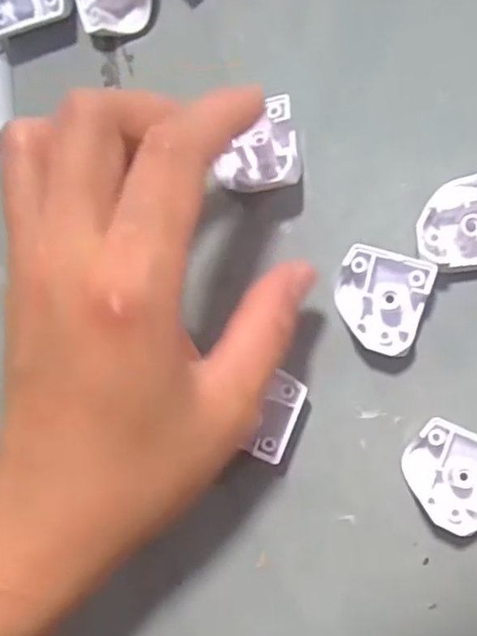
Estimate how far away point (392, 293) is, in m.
0.201
